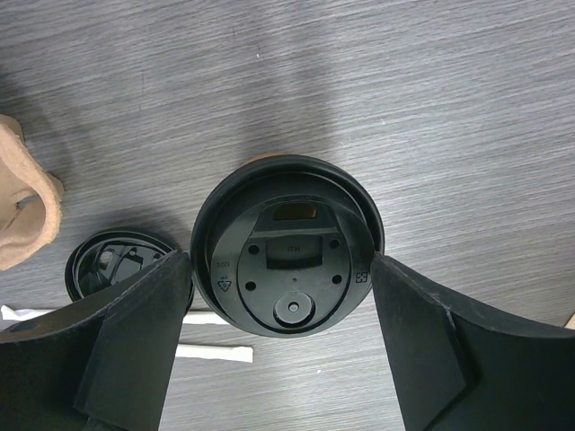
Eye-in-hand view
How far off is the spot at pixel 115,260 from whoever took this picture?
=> 10.3 inches
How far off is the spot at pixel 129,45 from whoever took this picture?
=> 8.3 inches
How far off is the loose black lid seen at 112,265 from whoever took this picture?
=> 10.3 inches
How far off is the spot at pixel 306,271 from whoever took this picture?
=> 5.9 inches
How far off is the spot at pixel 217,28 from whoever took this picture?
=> 8.2 inches
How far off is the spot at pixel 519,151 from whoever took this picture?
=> 9.4 inches
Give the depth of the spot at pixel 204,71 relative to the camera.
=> 8.6 inches
